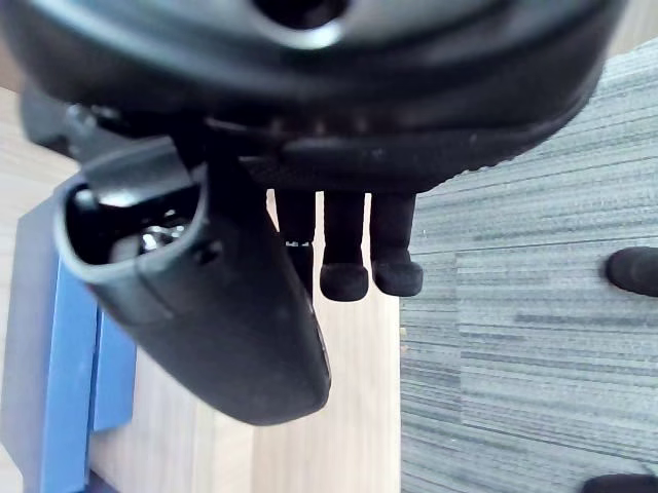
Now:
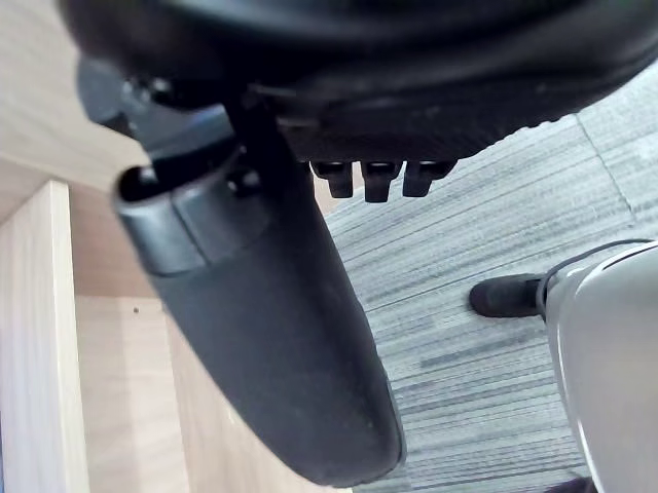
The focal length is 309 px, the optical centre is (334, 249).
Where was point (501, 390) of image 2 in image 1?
[602, 368]
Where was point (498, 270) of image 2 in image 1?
[655, 240]
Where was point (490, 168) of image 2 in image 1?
out of view
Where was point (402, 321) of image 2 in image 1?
[510, 270]
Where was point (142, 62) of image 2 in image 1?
on the gripper
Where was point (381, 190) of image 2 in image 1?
moved
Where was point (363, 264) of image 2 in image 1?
[483, 197]
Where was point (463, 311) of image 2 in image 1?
[591, 276]
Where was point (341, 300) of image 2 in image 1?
on the gripper
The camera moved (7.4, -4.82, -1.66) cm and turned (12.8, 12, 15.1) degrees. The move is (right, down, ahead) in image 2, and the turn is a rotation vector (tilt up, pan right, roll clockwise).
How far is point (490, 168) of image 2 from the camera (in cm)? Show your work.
In image 1: out of view, so can't triangulate
Estimated depth ~ 59.1 cm
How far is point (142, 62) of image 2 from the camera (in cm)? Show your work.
In image 1: it moves with the camera, so can't triangulate
Estimated depth ~ 4.2 cm
